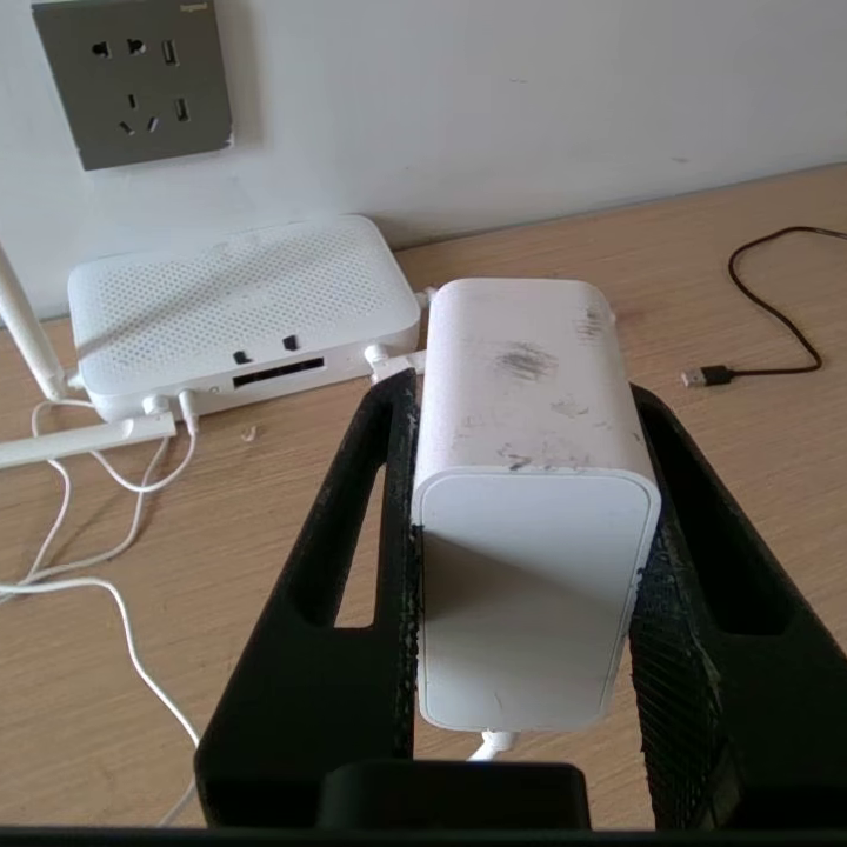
Input: Estimate the actual length of the adapter.
Output: 72 mm
Input: At what distance from the camera does the adapter appear?
Output: 91 mm
Input: how wide is the adapter, more than 50 mm? Reply YES or NO.
Output: NO
